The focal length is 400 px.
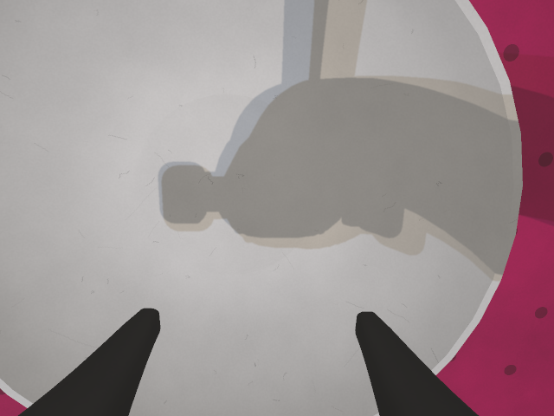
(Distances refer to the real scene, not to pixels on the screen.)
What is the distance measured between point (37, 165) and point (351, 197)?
0.413 ft

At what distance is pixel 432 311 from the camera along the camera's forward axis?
6.26 inches

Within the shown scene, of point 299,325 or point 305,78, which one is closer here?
point 305,78

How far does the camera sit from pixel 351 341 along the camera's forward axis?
0.176m

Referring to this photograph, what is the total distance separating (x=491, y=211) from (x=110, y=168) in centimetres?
14.7

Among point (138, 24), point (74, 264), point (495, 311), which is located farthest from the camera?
point (495, 311)

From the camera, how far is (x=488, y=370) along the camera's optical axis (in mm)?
218

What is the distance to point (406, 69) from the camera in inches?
5.62

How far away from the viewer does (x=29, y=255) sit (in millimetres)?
157

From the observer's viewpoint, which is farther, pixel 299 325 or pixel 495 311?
pixel 495 311

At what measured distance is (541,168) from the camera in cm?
18.6

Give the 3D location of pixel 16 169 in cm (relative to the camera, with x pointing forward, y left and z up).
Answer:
(14.8, 9.6, 1.4)

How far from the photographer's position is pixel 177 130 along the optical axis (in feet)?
0.544

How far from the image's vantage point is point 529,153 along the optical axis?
183 mm

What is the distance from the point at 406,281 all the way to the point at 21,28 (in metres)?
0.165

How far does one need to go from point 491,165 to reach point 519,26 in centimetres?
7.3

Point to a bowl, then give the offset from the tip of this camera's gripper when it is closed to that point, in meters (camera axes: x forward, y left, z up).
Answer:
(249, 192), offset (0.051, 0.006, 0.042)

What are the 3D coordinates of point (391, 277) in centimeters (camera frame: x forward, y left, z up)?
(17.3, -4.9, -3.0)
